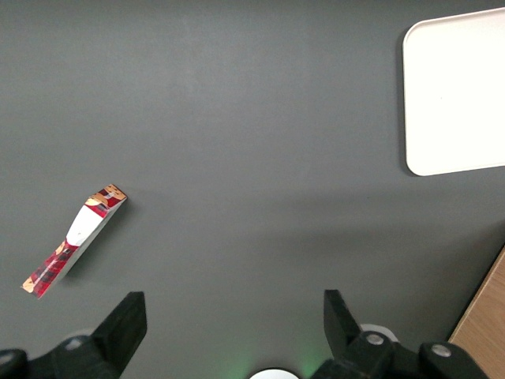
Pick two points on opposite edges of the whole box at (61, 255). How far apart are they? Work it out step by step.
Actual size ≈ 24.9 cm
Endpoints: (31, 293), (116, 187)
Apparent size = sqrt((116 - 31)^2 + (293 - 187)^2) = 136 px
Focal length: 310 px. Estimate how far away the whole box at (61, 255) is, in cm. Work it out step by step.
Depth = focal length * actual size / apparent size = 310 * 24.9 / 136 = 56.8 cm
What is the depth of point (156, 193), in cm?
60.7
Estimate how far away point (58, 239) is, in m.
0.638
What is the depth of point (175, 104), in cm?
56.3
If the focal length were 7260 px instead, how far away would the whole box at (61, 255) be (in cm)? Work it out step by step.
Depth = focal length * actual size / apparent size = 7260 * 24.9 / 136 = 1329.2 cm
